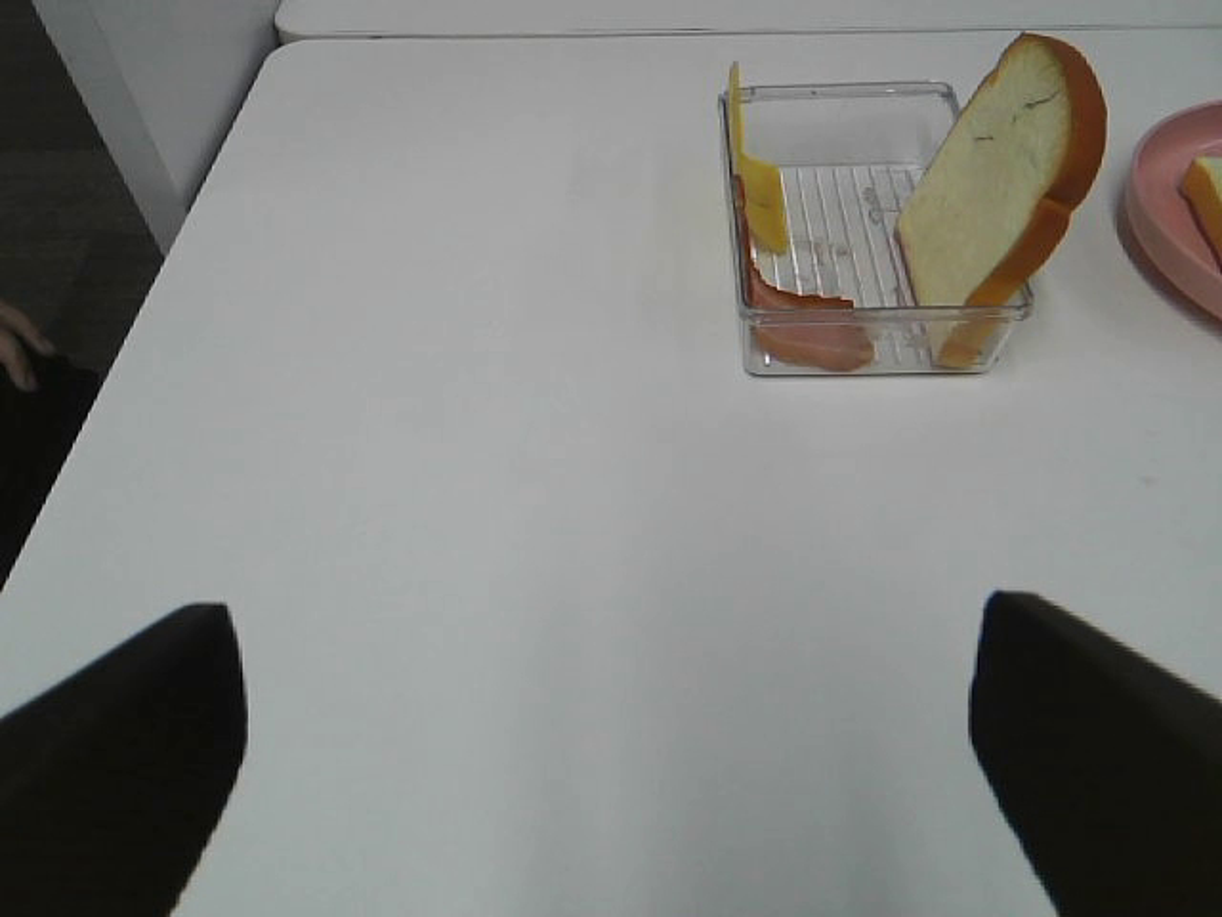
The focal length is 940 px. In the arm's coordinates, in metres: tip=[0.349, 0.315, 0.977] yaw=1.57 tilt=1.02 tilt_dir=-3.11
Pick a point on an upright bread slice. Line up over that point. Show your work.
Upright bread slice: pixel (993, 184)
Where the gripper would land: below the image
Gap right in the image ≈ 0.174 m
Gap up in the image ≈ 0.303 m
Image right, in the arm's axes = (cos(yaw), sin(yaw)) = (cos(1.57), sin(1.57)) = (0.001, 1.000)
Image up, in the arm's axes = (-sin(yaw), cos(yaw)) = (-1.000, 0.001)
Move = gap right · image right + gap up · image up = 0.174 · (0.001, 1.000) + 0.303 · (-1.000, 0.001) = (-0.303, 0.174) m
New position = tip + move = (0.349, 0.315) + (-0.303, 0.174) = (0.046, 0.489) m
Distance to move = √((-0.303)² + 0.174²) = 0.349 m
Lined up already (within 0.02 m)? 0.349 ≥ 0.02, so no
